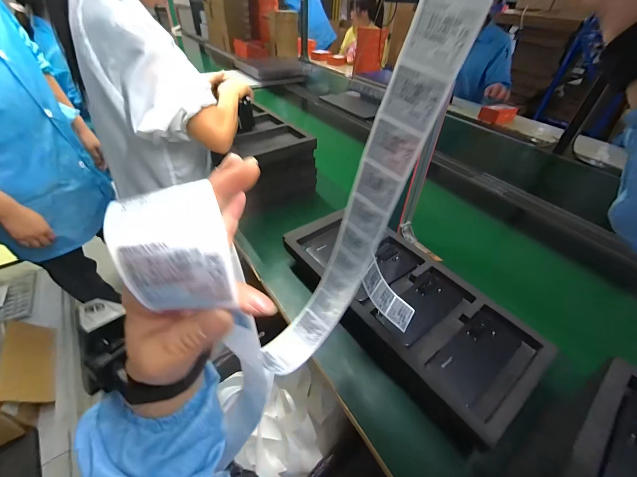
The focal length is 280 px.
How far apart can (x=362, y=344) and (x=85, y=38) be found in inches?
28.84

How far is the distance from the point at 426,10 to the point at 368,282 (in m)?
0.32

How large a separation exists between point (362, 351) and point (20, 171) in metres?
1.00

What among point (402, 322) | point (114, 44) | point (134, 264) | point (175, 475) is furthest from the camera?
point (114, 44)

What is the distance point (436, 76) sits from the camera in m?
0.18

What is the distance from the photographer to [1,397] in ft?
2.61

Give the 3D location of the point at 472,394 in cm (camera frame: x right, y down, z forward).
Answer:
(23.0, 23.3, 42.5)

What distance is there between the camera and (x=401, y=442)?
44.3 centimetres

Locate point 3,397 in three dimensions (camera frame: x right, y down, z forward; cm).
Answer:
(-88.4, 44.7, 79.9)

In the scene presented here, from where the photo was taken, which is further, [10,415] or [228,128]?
[10,415]

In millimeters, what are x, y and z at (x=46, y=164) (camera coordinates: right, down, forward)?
(-781, -213, 817)

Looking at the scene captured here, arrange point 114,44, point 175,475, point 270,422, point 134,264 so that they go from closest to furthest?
point 134,264 → point 175,475 → point 114,44 → point 270,422

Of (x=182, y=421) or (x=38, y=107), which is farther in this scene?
(x=38, y=107)

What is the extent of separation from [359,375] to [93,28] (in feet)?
2.47

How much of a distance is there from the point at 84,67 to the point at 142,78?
0.12 m

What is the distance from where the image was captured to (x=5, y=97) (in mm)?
700

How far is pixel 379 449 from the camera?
44.1 centimetres

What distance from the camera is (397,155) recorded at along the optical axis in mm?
222

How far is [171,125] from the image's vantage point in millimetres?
528

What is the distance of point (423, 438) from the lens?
17.25 inches

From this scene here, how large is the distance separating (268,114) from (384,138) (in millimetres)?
759

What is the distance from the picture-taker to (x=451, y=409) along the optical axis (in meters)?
0.40

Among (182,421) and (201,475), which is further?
(201,475)
